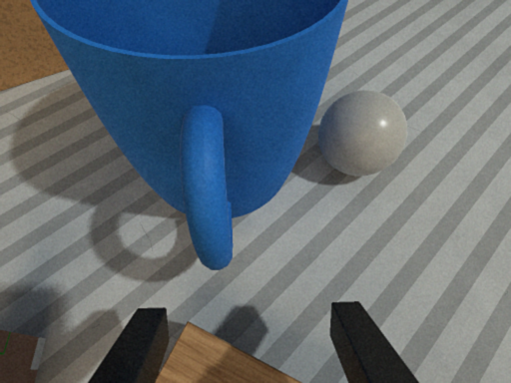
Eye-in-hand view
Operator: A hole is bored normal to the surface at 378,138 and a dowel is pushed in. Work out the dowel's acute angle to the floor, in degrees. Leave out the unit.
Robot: 42
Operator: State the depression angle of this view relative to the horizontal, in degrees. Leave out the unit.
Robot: 59
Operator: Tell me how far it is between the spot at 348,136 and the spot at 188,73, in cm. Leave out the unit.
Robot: 8
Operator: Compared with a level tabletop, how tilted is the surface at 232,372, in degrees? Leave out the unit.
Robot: 0
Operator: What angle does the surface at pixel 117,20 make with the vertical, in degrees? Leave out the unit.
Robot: 2
